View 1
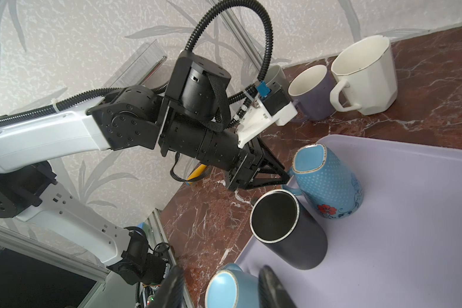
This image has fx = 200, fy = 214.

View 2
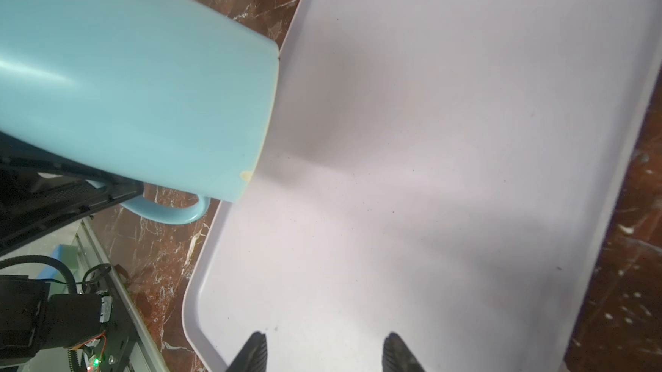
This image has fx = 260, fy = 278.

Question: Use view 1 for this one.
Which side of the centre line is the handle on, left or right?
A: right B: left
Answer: A

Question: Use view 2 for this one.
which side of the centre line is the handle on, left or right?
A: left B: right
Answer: A

